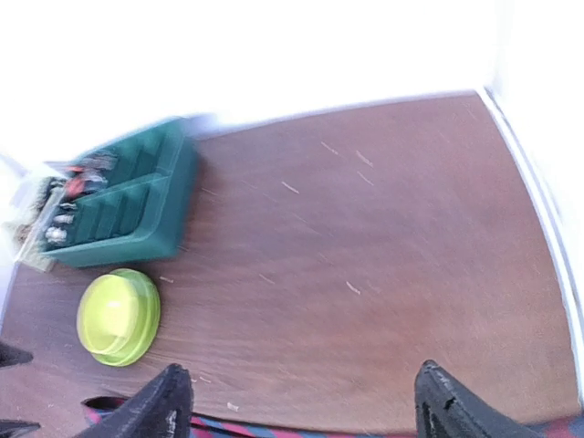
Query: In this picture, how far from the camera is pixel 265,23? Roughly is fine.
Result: 16 inches
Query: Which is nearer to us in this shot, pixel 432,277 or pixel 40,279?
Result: Pixel 432,277
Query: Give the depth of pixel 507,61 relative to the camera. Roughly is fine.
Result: 16 inches
